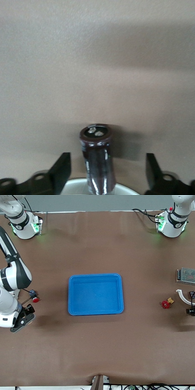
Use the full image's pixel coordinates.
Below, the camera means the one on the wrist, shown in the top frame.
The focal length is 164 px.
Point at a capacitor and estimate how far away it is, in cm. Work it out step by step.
Location: (96, 162)
Endpoints: (84, 160), (112, 158)
Apparent size = √((112 - 84)² + (160 - 158)²) = 28 px
Physical size ≈ 2.4 cm
Distance from the camera = focal length · physical size / apparent size = 164 · 2.4 / 28 = 14.1 cm
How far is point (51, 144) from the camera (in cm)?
17.4
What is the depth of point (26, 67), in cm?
14.6
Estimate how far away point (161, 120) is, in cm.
15.0
